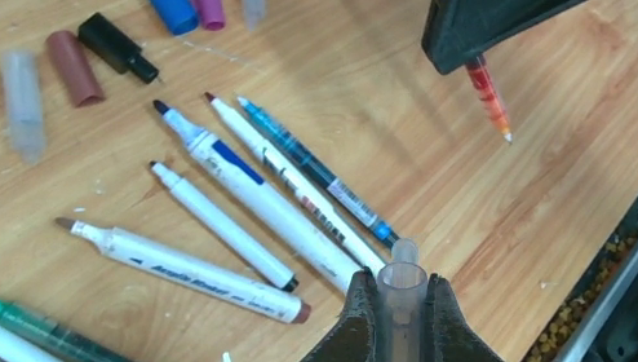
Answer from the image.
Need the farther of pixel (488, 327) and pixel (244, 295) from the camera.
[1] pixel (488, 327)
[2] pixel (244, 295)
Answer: 1
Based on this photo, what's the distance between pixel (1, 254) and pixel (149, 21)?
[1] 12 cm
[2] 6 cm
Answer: 1
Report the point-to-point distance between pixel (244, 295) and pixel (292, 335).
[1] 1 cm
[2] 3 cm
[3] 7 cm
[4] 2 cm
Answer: 2
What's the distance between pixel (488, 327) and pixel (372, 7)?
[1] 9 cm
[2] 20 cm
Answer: 2
